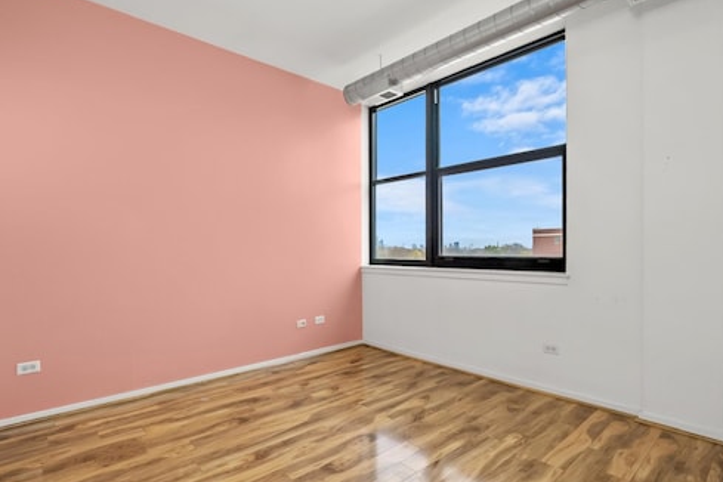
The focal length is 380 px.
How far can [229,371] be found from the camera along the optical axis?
3.77 meters

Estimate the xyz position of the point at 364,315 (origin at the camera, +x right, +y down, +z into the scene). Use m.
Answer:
(0.02, 1.00, 5.06)

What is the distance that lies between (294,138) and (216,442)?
318 cm

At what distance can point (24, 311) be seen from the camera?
2.69m

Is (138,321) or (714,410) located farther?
(138,321)

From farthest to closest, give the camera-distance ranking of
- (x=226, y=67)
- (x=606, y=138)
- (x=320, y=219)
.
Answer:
(x=320, y=219) > (x=226, y=67) > (x=606, y=138)

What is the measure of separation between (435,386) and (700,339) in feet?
6.29

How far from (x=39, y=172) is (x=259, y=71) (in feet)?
7.43

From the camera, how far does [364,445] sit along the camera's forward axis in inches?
95.7

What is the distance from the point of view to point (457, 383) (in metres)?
3.59

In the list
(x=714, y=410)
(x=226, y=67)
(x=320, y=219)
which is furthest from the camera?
(x=320, y=219)

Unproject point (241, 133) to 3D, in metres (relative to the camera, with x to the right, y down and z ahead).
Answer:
(-1.25, -1.10, 3.93)

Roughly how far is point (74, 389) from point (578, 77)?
477 cm

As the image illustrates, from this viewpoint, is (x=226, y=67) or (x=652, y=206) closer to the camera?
(x=652, y=206)

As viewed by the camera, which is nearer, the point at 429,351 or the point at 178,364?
the point at 178,364

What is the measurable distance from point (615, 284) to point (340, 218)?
116 inches

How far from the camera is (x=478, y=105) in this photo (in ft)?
13.8

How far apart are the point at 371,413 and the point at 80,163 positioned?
9.96 feet

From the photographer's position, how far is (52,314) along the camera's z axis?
9.22 ft

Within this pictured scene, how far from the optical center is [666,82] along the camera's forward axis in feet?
9.17

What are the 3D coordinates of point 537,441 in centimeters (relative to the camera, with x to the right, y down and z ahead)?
(114, 131, 251)

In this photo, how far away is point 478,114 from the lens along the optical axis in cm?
421

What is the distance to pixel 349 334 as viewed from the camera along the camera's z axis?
16.1 ft
